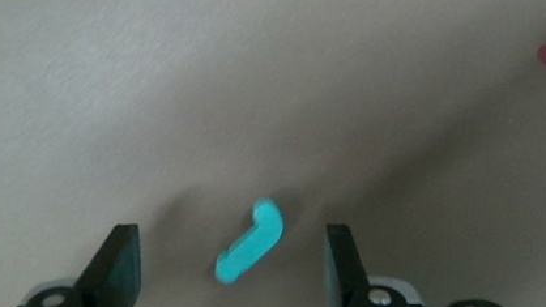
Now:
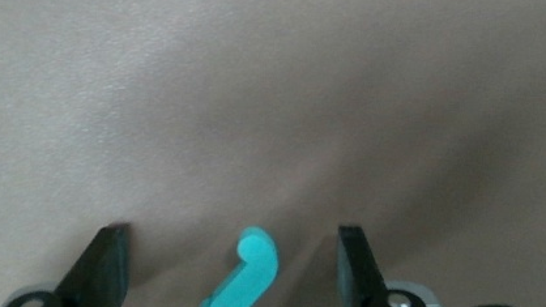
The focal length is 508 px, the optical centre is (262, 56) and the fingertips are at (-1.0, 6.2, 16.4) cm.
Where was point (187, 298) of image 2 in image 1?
[208, 249]
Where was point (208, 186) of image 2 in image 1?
[222, 165]
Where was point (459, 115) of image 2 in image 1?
[427, 130]
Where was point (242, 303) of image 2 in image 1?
[253, 255]
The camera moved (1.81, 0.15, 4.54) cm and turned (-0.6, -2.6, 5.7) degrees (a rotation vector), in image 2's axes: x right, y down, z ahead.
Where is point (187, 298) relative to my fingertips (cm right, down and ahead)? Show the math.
In image 1: (208, 249)
Lens distortion: small
Without the rotation = (208, 249) rotated by (0.6, 2.6, -5.7) degrees = (250, 246)
Shift in x = 250 − 187 = 63 px
Pixels from centre = 250 − 262 = -12 px
Depth = (focal length × move right − pixels from centre × move ahead) / shift = (508 × 1.81 − (-12) × 4.54) / 63 = (919.48 − (-54.48)) / 63 = 973.96 / 63 = 15.5 cm
Right of the camera = (x − centre x) × depth / focal length = (187 − 262) × 15.5 / 508 = -2.3 cm
Down from the camera = (y − centre y) × depth / focal length = (298 − 56) × 15.5 / 508 = 7.4 cm
From the fingertips = (right, down, depth) − fingertips = (-2.3, 7.4, 15.5) − (-1.0, 6.2, 16.4) = (-1.3, 1.2, -0.9) cm
If I closed now, would that point be between the fingertips? maybe
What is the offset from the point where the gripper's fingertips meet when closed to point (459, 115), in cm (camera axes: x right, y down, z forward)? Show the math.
In image 1: (427, 130)
Lens distortion: small
Without the rotation = (427, 130) rotated by (0.6, 2.6, -5.7) degrees = (459, 108)
Shift in y = 108 − 115 = -7 px, too small to triangulate
Estimated depth ≈ 15.7 cm
Right of the camera = (x − centre x) × depth / focal length = (459 − 262) × 15.7 / 508 = 6.1 cm
Down from the camera = (y − centre y) × depth / focal length = (115 − 56) × 15.7 / 508 = 1.8 cm
From the fingertips = (right, down, depth) − fingertips = (6.1, 1.8, 15.7) − (-1.0, 6.2, 16.4) = (7.1, -4.4, -0.7) cm
If I closed now, would that point be between the fingertips? no
